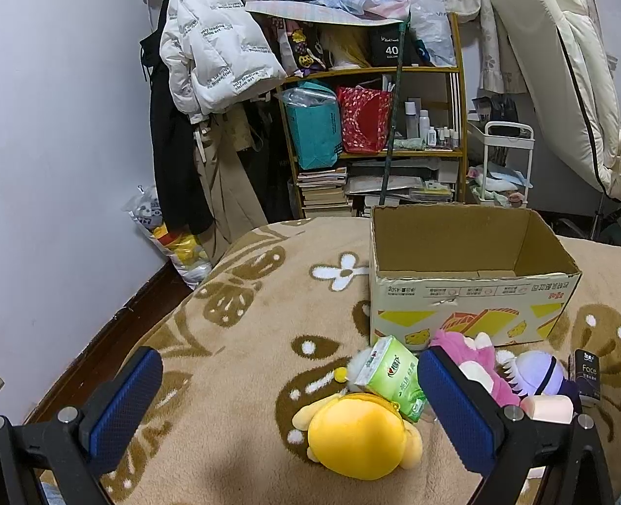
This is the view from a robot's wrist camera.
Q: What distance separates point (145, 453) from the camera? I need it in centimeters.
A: Around 23.1cm.
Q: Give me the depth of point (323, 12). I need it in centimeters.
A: About 79.9cm from the camera.
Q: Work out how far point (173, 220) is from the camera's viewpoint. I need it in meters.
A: Roughly 1.055m from the viewpoint.
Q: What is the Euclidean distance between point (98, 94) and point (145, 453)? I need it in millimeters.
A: I get 1209mm.
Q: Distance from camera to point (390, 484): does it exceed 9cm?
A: yes
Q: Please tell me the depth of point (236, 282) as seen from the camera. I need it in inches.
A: I'd estimate 19.3in.
